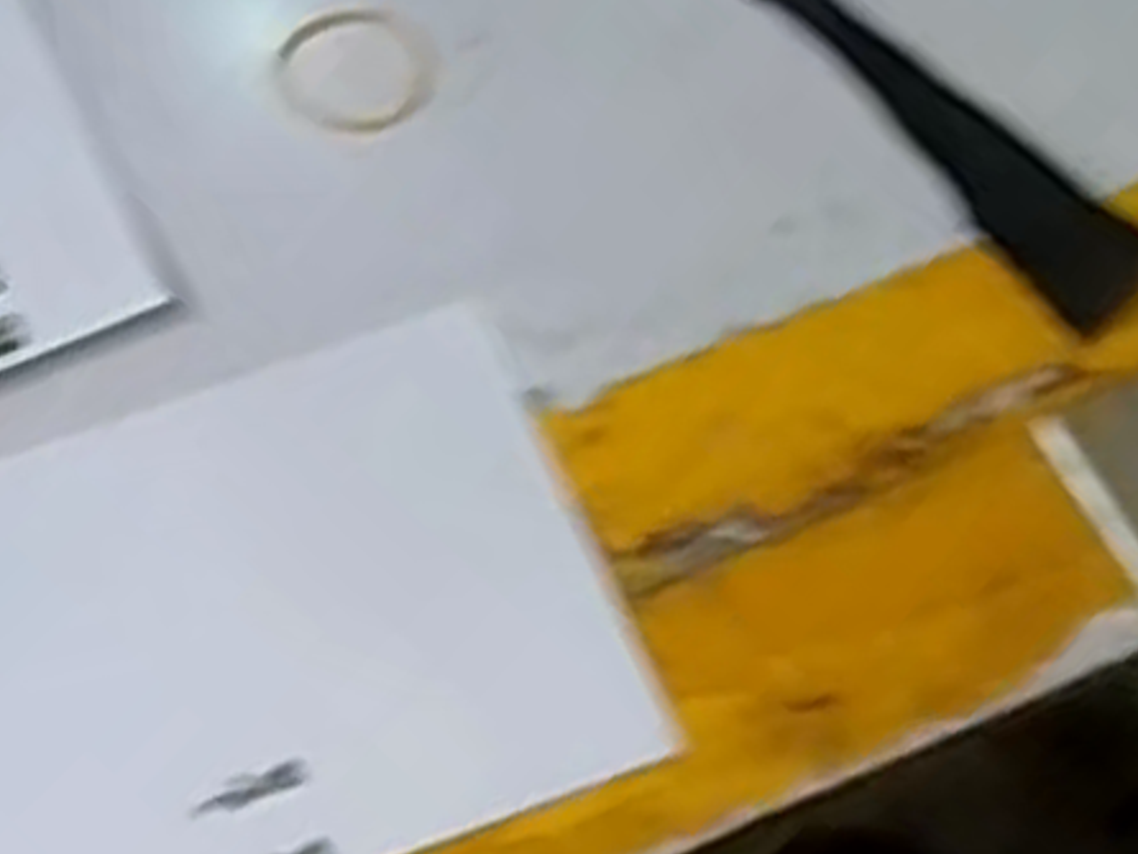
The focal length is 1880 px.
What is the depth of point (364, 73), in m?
0.484
